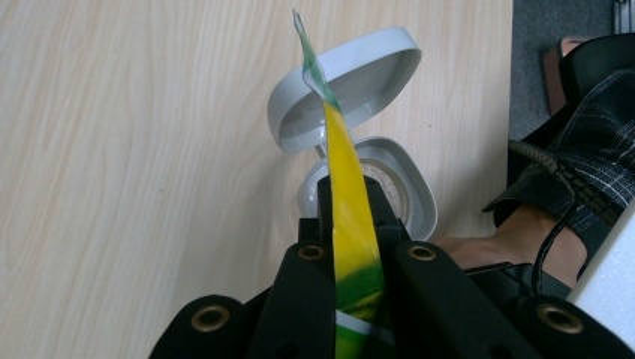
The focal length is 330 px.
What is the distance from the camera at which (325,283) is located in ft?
0.210

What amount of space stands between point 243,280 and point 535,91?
116.2 cm

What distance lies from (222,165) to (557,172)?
0.286 m

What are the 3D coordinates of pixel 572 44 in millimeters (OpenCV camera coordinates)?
(806, -429, 1018)

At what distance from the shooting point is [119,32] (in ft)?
0.983

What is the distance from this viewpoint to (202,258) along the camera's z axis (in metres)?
0.275

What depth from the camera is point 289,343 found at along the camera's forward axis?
49mm

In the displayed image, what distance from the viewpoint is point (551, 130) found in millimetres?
467

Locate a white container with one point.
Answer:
(412, 202)

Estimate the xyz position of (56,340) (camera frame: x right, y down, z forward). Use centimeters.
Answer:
(-20.5, 12.6, 25.3)

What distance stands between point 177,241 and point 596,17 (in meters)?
1.530

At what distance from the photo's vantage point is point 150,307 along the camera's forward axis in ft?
0.866

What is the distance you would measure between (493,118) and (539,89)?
0.948m

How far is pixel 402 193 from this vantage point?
209mm

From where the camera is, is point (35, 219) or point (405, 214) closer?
point (405, 214)

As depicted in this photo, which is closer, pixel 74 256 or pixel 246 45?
pixel 74 256

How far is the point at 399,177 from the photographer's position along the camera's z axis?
207 millimetres

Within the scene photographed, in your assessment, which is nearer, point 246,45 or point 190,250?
point 190,250
